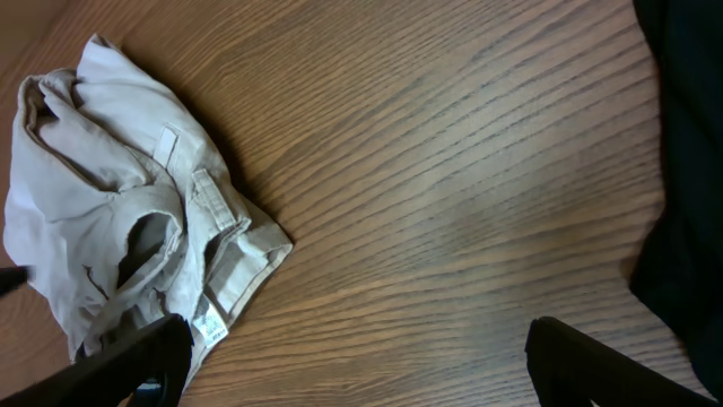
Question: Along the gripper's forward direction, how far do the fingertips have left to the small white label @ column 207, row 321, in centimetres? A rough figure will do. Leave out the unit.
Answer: 16

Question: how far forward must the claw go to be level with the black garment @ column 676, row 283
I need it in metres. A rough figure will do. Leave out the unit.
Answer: 0.09

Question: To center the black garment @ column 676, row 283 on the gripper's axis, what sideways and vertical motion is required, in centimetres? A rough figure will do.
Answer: right 17 / down 5

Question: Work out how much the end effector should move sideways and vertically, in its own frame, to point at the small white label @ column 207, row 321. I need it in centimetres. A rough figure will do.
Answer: left 12 / down 14

